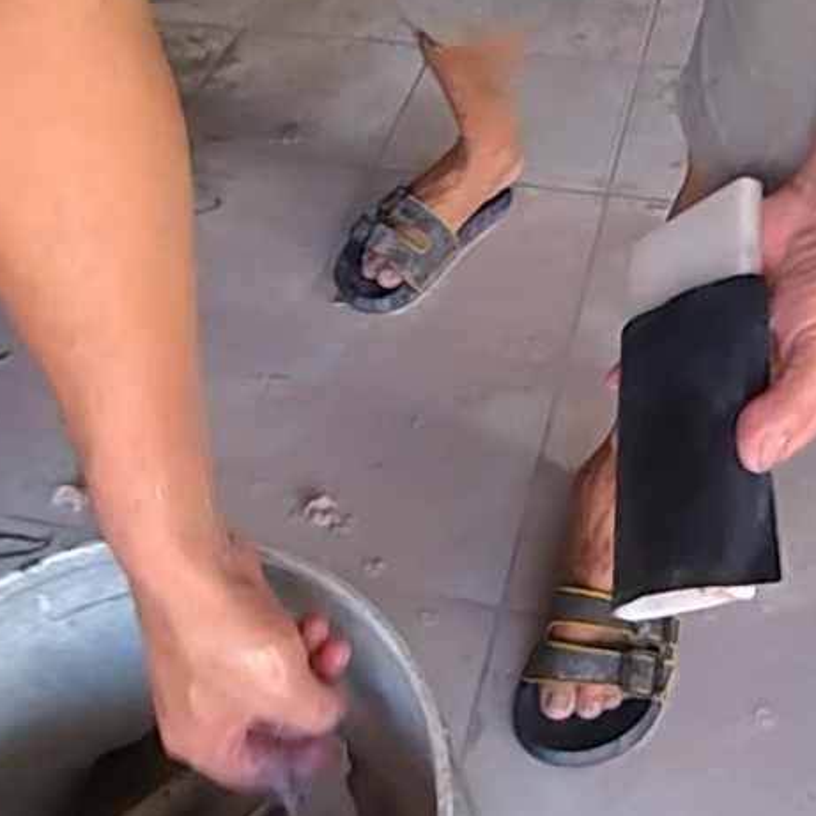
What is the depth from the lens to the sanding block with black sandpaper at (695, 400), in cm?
44.5
